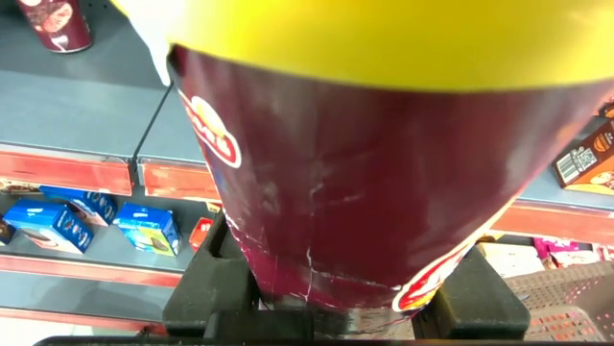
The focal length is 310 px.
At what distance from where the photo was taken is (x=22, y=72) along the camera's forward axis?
0.44 m

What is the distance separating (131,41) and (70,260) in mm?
496

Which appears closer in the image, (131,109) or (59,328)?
(131,109)

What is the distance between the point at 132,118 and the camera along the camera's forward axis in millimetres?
415

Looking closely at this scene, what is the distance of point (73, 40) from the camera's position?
0.47m

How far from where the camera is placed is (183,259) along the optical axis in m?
0.69

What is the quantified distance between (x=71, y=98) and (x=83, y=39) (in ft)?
0.38

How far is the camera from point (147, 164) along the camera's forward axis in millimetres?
368

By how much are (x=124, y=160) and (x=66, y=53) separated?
242 millimetres

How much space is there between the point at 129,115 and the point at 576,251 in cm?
86.4

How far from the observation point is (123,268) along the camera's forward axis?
676 mm

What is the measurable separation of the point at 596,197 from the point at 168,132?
0.54 m

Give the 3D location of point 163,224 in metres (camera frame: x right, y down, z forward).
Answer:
(-0.277, 0.101, 0.611)

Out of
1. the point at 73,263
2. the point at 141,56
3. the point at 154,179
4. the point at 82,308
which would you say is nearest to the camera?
the point at 154,179

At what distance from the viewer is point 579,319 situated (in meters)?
0.43

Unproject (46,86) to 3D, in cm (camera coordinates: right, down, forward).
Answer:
(-35.9, -11.8, 43.2)

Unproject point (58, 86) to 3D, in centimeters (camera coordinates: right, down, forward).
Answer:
(-34.6, -12.1, 43.5)

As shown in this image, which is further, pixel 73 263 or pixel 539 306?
pixel 73 263

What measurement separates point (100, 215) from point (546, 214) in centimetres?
80.3

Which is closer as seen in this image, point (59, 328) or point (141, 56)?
point (141, 56)

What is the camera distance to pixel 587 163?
0.35 metres

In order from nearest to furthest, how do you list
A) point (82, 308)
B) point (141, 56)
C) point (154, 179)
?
point (154, 179) → point (141, 56) → point (82, 308)

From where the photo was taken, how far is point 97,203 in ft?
2.21
